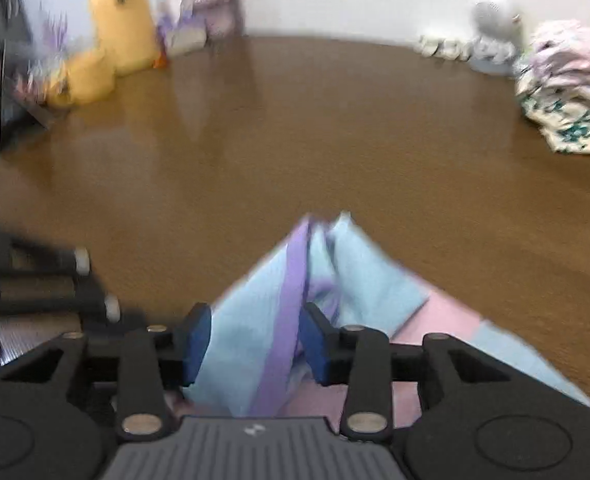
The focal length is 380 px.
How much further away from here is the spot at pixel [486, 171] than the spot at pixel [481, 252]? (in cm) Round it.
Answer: Around 7 centimetres.
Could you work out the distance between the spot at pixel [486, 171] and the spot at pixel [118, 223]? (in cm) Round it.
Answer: Around 35 centimetres.
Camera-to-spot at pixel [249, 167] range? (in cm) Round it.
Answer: Around 37 centimetres.
